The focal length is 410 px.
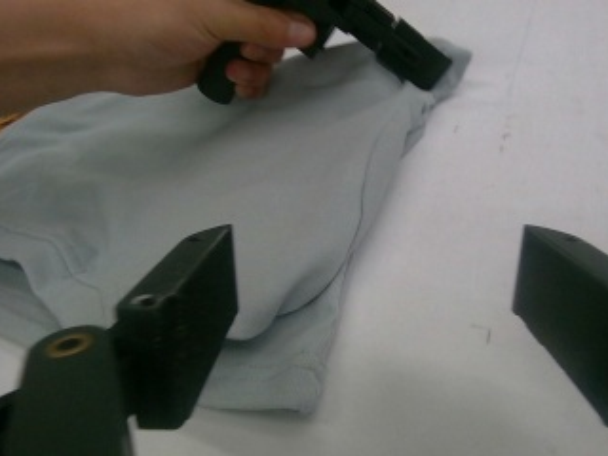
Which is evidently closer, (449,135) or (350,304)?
(350,304)

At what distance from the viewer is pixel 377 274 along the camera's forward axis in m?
0.167

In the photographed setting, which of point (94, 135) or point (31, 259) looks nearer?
point (31, 259)

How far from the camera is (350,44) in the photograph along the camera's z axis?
271mm

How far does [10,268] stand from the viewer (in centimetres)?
24.3

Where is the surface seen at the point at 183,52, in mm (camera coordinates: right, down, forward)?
(-67, -98, 234)

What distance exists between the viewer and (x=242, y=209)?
0.710 ft

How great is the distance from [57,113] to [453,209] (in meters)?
0.333

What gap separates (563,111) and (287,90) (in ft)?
0.559

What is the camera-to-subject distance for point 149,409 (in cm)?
7.2

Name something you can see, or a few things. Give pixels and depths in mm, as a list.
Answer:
- garment (219, 209): 223 mm

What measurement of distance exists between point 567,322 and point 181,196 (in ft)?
0.687

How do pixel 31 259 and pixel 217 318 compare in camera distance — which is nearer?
pixel 217 318

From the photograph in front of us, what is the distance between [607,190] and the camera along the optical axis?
0.161m

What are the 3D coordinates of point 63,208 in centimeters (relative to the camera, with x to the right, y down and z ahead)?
(-14.9, -1.2, 26.8)

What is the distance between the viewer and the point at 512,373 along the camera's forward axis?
123 mm

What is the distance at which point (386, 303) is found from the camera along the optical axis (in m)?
0.156

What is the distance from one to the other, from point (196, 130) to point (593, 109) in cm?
24.3
